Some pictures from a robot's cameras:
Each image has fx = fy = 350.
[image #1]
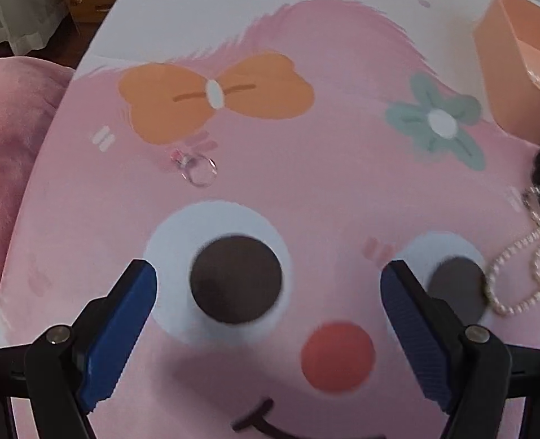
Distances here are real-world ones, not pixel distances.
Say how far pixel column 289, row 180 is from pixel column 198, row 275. 6.4 cm
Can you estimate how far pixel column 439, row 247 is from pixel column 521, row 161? 10.1 cm
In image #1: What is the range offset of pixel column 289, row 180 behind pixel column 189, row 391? 3.5 cm
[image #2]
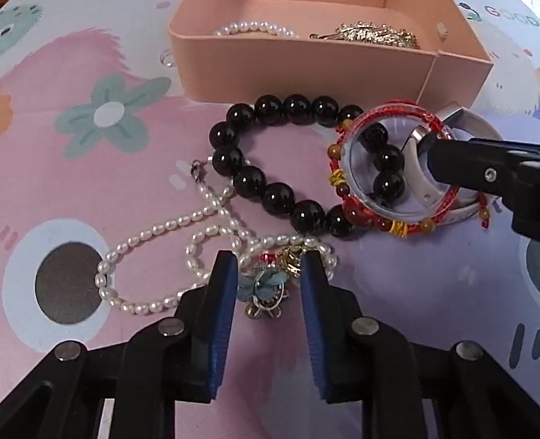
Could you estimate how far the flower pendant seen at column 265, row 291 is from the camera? 13.5 cm
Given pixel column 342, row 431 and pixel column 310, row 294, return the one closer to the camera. pixel column 310, row 294
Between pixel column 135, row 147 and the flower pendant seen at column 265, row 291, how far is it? 10.9 cm
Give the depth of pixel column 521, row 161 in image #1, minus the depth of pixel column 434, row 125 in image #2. 4.2 cm
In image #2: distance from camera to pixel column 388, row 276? 14.8 cm
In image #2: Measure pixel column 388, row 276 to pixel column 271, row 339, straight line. 5.8 cm
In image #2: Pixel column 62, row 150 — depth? 17.9 cm
